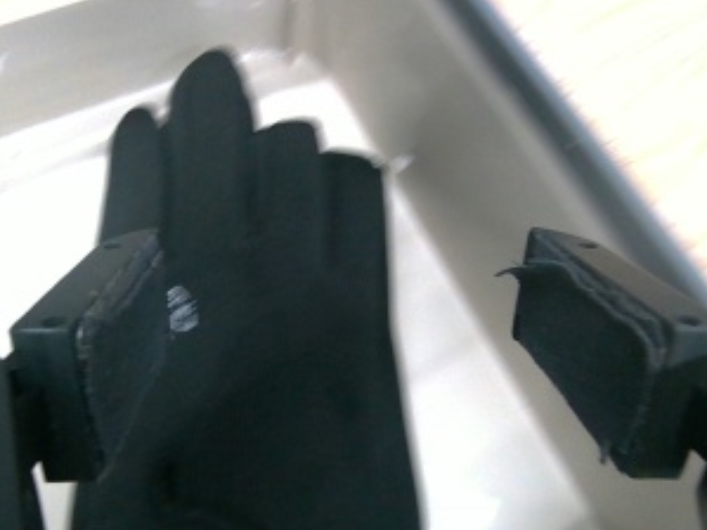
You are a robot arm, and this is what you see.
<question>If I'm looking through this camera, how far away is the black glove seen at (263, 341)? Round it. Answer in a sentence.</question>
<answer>The distance from the camera to the black glove seen at (263, 341) is 18 cm.</answer>
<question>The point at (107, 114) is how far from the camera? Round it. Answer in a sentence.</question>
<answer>The point at (107, 114) has a depth from the camera of 21 cm.</answer>
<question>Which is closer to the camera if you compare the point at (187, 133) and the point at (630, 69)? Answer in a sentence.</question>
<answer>Comparing the point at (187, 133) and the point at (630, 69), the smaller distance from the camera belongs to the point at (187, 133).</answer>
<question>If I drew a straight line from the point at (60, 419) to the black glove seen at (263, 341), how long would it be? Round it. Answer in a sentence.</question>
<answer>Measured in 3D, the distance from the point at (60, 419) to the black glove seen at (263, 341) is 11 cm.</answer>
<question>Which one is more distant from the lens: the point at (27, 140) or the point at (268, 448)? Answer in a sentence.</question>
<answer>Between the point at (27, 140) and the point at (268, 448), the greater distance from the camera belongs to the point at (27, 140).</answer>
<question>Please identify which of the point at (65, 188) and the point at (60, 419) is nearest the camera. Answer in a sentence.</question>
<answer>Measured from the camera, the closer of the point at (65, 188) and the point at (60, 419) is the point at (60, 419).</answer>
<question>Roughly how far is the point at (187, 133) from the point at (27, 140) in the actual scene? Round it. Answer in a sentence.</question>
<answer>Between the point at (187, 133) and the point at (27, 140), the distance is 7 cm.</answer>
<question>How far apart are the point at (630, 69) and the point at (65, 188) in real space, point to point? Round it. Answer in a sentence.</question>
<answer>The distance separating the point at (630, 69) and the point at (65, 188) is roughly 27 cm.</answer>
